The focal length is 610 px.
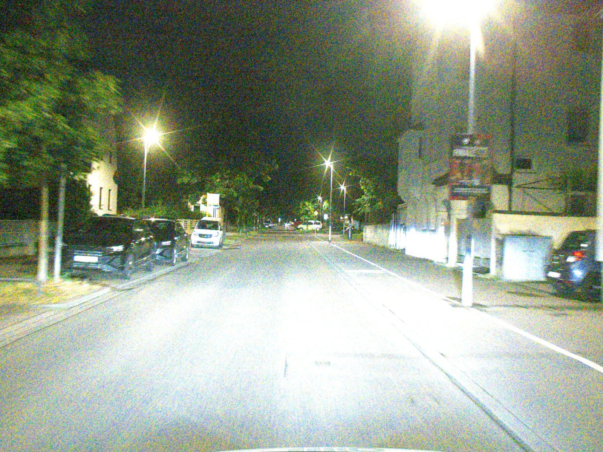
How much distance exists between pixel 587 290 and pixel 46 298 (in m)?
10.7

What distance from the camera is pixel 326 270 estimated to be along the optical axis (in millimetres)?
19957

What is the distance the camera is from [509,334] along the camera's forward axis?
26.8ft

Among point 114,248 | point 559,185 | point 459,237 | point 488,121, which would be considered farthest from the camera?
point 488,121

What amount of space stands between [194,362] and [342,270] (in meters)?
13.1

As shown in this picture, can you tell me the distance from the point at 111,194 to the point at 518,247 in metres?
31.7

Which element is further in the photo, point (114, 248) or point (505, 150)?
point (505, 150)

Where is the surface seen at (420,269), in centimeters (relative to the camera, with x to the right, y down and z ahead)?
(390, 137, 1990)

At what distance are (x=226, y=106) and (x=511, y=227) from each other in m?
29.7

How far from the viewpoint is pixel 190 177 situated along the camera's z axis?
4379 cm

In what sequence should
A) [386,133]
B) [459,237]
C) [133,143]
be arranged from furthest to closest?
1. [386,133]
2. [133,143]
3. [459,237]

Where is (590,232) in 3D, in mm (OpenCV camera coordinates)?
(6217, 128, 13044)

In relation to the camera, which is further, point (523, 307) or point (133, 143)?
point (133, 143)

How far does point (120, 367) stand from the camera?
6.33 meters

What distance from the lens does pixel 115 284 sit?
561 inches

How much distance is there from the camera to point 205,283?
1479 centimetres

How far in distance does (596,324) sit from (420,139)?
1972 cm

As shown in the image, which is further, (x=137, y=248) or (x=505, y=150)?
(x=505, y=150)

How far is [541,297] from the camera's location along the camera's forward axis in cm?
1267

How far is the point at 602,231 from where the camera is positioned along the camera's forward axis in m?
11.7

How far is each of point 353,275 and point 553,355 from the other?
1102 centimetres

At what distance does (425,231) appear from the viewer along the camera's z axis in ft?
88.4

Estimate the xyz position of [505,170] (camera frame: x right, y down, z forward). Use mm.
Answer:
(7371, -1916, 21920)
